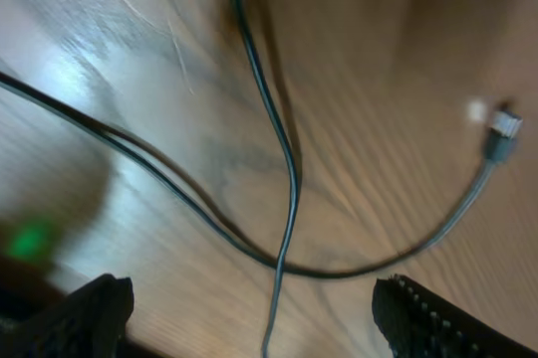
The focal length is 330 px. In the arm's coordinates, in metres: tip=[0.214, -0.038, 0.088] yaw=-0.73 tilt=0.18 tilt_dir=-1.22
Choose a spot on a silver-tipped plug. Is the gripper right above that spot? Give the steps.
Silver-tipped plug: at (502, 130)
Spot straight below the gripper: (224, 147)
Gap right in the image ≈ 0.167 m
Gap up in the image ≈ 0.005 m
Image right, in the arm's axes = (cos(yaw), sin(yaw)) = (cos(-0.73), sin(-0.73)) = (0.745, -0.667)
Image up, in the arm's axes = (-sin(yaw), cos(yaw)) = (0.667, 0.745)
Move = gap right × image right + gap up × image up = 0.167 × (0.745, -0.667) + 0.005 × (0.667, 0.745) = (0.128, -0.108) m
Goal = tip + move = (0.214, -0.038) + (0.128, -0.108) = (0.342, -0.146) m
Distance to move = √(0.128² + (-0.108)²) = 0.167 m
Lined up (within 0.02 m)? 0.167 ≥ 0.02, so no
